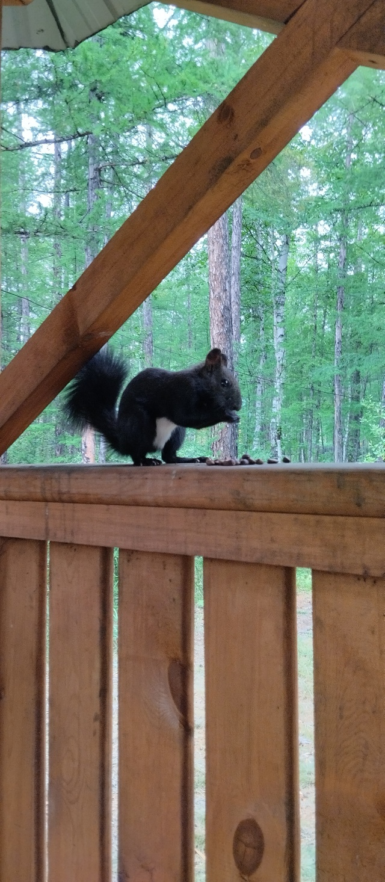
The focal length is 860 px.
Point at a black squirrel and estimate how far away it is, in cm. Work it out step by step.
Pixel: (151, 405)
Edges: (65, 407), (242, 401)
Size in pixels = sqrt((242 - 65)^2 + (407 - 401)^2) = 177 px
True size: about 22.0 cm
Distance from the camera = focal length * true size / size in pixels = 860 * 22.0 / 177 = 106.9 cm
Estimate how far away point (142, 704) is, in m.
0.76
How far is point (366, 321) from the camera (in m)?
1.27
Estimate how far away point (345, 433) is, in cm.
119.3
